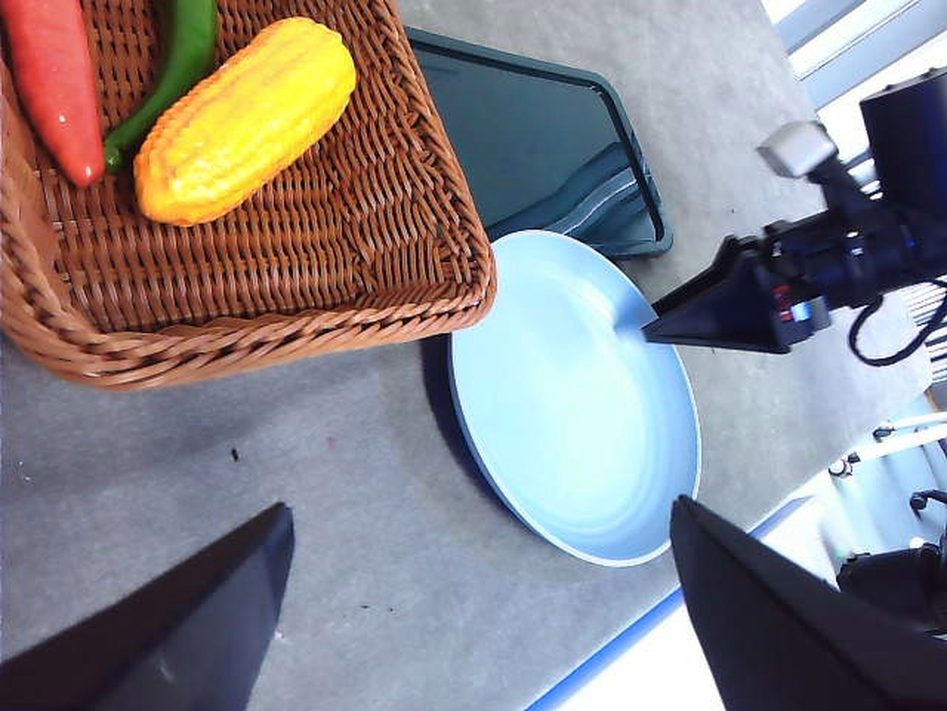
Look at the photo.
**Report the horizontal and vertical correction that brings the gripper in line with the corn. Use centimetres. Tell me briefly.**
Shift it 8.5 cm to the left and 7.5 cm up.

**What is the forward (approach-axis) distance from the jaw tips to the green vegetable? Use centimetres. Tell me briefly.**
Around 21.2 cm forward.

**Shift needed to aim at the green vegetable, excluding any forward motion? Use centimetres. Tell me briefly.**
12.6 cm to the left and 10.3 cm up to line up with the green vegetable.

